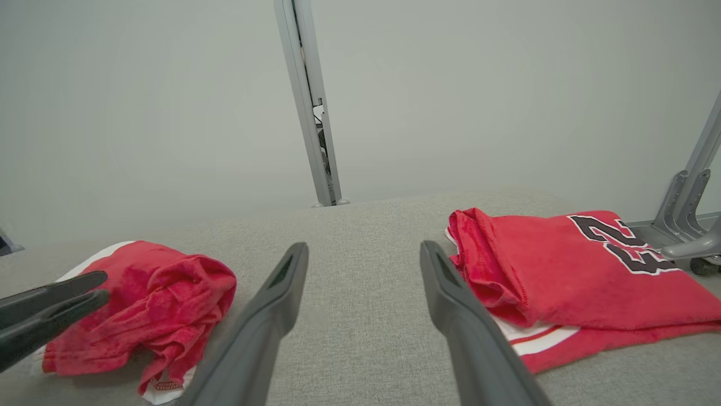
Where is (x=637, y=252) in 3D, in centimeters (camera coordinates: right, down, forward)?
(26.6, 2.6, 25.7)

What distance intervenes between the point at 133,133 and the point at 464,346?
34.10 inches

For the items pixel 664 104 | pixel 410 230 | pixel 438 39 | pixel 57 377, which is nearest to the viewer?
pixel 57 377

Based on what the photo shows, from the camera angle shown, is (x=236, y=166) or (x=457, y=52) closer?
(x=457, y=52)

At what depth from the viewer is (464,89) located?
642mm

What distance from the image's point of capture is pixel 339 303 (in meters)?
0.262

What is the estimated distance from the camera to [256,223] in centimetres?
44.2

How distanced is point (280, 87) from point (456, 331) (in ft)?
2.235

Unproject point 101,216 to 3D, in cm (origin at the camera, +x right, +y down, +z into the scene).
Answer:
(-74.0, -2.6, 77.3)

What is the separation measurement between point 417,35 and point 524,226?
19.72 inches

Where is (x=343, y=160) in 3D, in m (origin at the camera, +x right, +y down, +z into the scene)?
(-0.044, -0.169, 0.725)

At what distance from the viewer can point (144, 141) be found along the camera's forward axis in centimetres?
67.5

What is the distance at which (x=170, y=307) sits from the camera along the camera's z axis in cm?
20.3

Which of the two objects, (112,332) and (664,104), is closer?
(112,332)

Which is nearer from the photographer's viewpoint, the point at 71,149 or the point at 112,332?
the point at 112,332

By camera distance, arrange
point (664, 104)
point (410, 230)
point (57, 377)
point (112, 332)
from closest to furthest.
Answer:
point (112, 332), point (57, 377), point (410, 230), point (664, 104)

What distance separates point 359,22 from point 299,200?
0.438 meters

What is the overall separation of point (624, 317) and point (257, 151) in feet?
2.370

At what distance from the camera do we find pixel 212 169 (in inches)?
28.21

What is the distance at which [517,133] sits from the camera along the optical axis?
0.697m

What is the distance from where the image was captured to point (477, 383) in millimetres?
61

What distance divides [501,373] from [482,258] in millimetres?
209

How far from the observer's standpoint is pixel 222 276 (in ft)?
0.764
